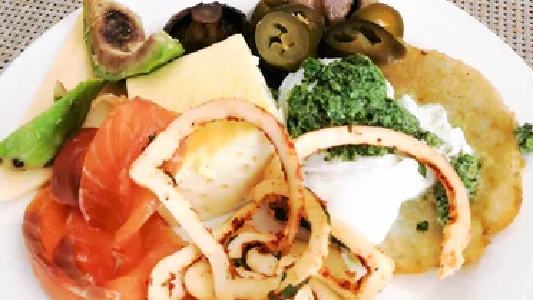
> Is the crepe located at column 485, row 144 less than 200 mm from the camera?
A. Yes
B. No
B
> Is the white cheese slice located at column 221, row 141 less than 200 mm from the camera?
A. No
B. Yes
A
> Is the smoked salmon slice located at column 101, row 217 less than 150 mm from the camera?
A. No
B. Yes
A
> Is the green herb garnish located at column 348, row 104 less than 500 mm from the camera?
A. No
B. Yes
B
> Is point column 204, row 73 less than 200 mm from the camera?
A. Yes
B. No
B
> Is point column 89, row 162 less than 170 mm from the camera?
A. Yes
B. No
B
